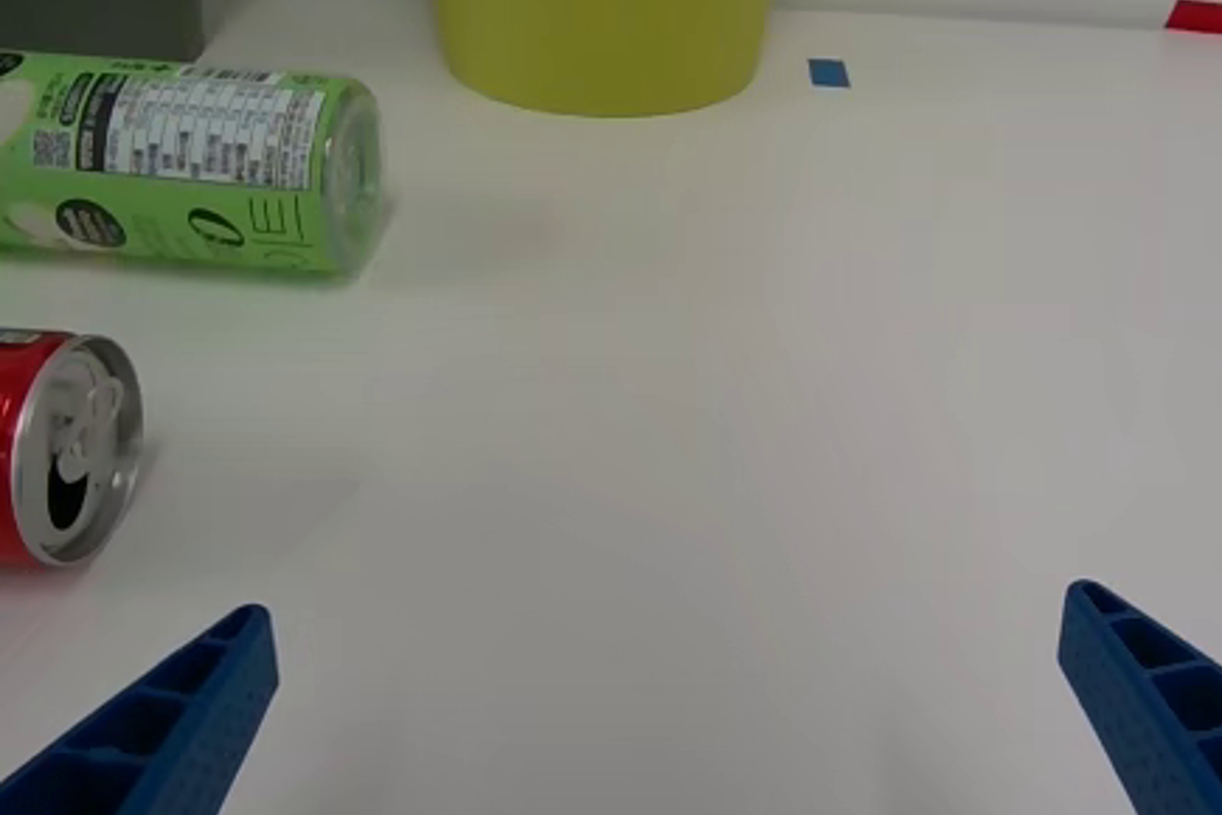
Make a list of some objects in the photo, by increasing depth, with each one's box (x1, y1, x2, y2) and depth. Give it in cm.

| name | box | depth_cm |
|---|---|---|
| red soda can | [0, 329, 143, 568] | 24.6 |
| green bottle | [0, 51, 382, 275] | 33.1 |

